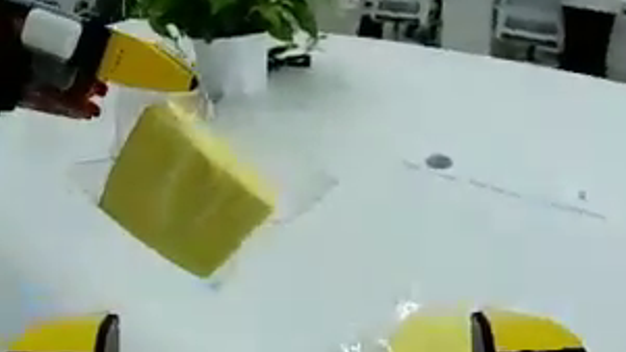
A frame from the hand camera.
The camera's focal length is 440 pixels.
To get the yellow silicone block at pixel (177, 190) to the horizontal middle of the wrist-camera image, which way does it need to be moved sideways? right
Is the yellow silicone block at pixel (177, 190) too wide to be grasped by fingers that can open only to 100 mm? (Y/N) N
